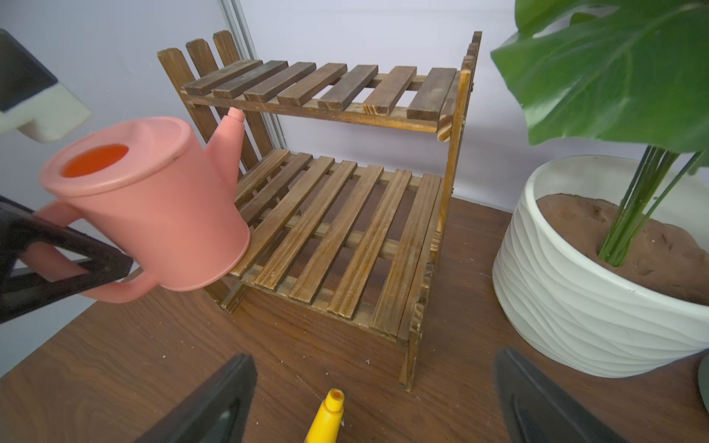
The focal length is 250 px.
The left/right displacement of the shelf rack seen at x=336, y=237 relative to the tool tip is 31 mm left.
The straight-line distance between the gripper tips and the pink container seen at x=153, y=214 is 200 mm.
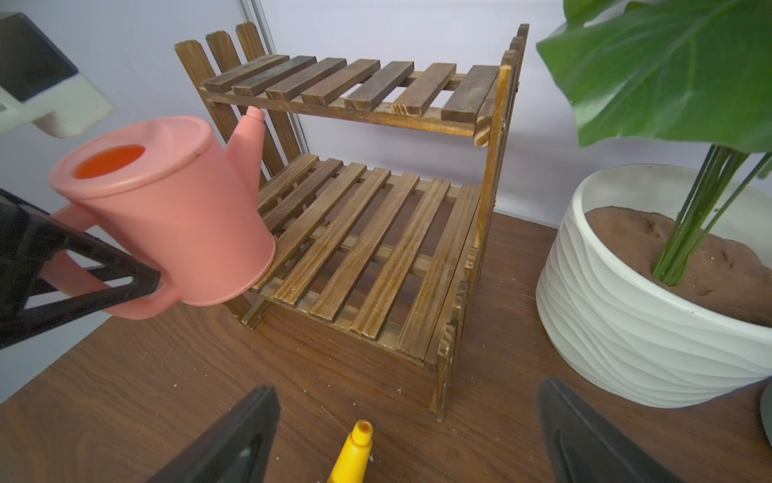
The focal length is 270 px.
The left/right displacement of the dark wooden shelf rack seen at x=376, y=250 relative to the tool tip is 22 mm left.
